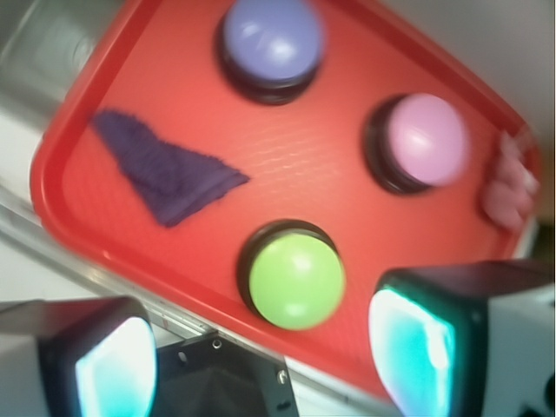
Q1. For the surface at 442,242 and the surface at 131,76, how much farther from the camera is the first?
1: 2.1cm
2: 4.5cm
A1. 2

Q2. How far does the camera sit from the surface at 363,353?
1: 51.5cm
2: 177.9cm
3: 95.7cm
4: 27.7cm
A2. 4

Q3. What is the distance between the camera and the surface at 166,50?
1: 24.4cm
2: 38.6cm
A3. 1

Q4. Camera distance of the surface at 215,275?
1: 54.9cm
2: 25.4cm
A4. 2

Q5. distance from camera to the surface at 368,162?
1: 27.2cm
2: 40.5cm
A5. 1

